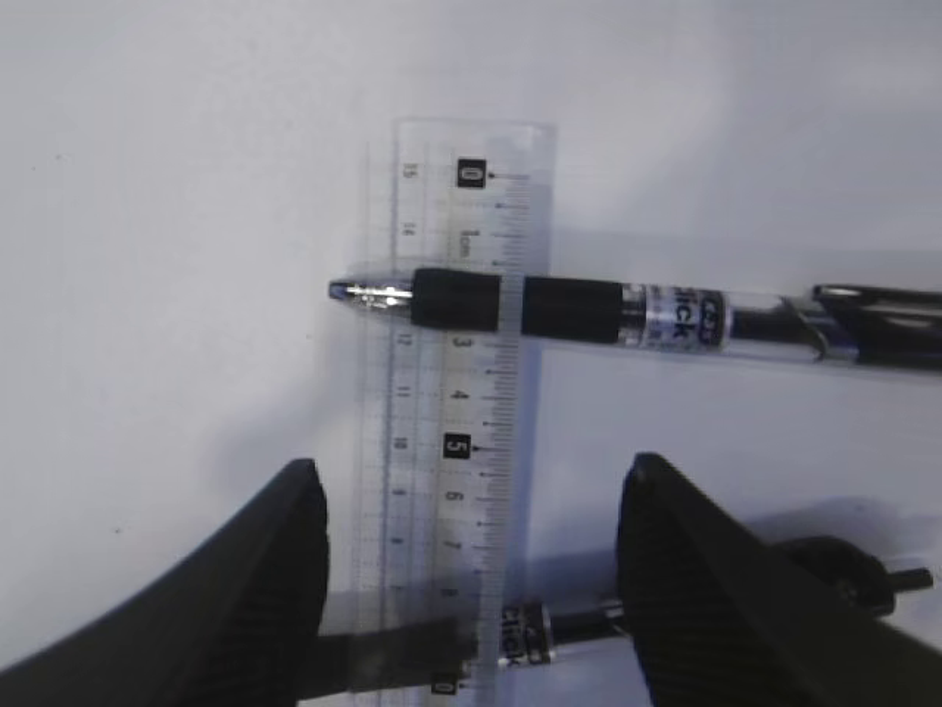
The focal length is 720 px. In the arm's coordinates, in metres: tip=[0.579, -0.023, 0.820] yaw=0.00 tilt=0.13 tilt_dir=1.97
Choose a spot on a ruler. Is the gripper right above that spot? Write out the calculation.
Ruler: at (462, 190)
Going straight down, the gripper lands at: (469, 431)
Offset right in the picture ≈ -0.002 m
Offset up in the picture ≈ 0.044 m
Picture right, in the arm's axes = (cos(yaw), sin(yaw)) = (cos(0.00), sin(0.00)) = (1.000, 0.000)
Picture up, in the arm's axes = (-sin(yaw), cos(yaw)) = (0.000, 1.000)
Move = offset right × picture right + offset up × picture up = -0.002 × (1.000, 0.000) + 0.044 × (0.000, 1.000) = (-0.002, 0.044) m
Goal = tip + move = (0.579, -0.023) + (-0.002, 0.044) = (0.577, 0.021) m
Distance to move = √((-0.002)² + 0.044²) = 0.044 m
Lined up (within 0.02 m)? 0.044 ≥ 0.02, so no
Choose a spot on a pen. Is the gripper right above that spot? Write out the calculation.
Pen: at (848, 324)
Going straight down, the gripper lands at: (469, 431)
Offset right in the picture ≈ 0.068 m
Offset up in the picture ≈ 0.021 m
Picture right, in the arm's axes = (cos(yaw), sin(yaw)) = (cos(0.00), sin(0.00)) = (1.000, 0.000)
Picture up, in the arm's axes = (-sin(yaw), cos(yaw)) = (0.000, 1.000)
Move = offset right × picture right + offset up × picture up = 0.068 × (1.000, 0.000) + 0.021 × (0.000, 1.000) = (0.068, 0.021) m
Goal = tip + move = (0.579, -0.023) + (0.068, 0.021) = (0.647, -0.002) m
Distance to move = √(0.068² + 0.021²) = 0.071 m
Lined up (within 0.02 m)? 0.071 ≥ 0.02, so no
